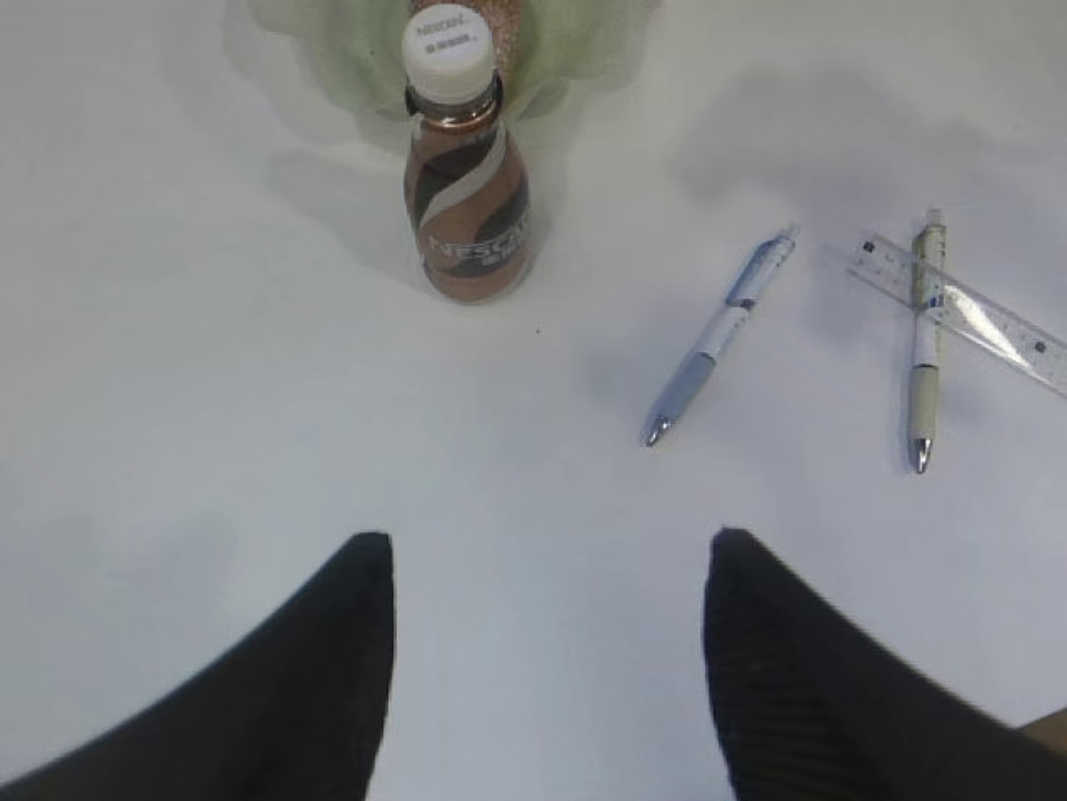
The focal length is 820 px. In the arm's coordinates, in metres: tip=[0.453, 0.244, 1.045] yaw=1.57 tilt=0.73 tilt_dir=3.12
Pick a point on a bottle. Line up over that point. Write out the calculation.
Bottle: pixel (464, 179)
Spot straight below the gripper: (528, 653)
Gap right in the picture: about -0.029 m
Gap up in the picture: about 0.178 m
Picture right, in the arm's axes = (cos(yaw), sin(yaw)) = (cos(1.57), sin(1.57)) = (0.001, 1.000)
Picture up, in the arm's axes = (-sin(yaw), cos(yaw)) = (-1.000, 0.001)
Move = gap right * picture right + gap up * picture up = -0.029 * (0.001, 1.000) + 0.178 * (-1.000, 0.001) = (-0.178, -0.029) m
New position = tip + move = (0.453, 0.244) + (-0.178, -0.029) = (0.275, 0.215) m
Length of the move = sqrt((-0.178)^2 + (-0.029)^2) = 0.180 m
Lined up before the move (within 0.02 m)? 0.180 >= 0.02, so no
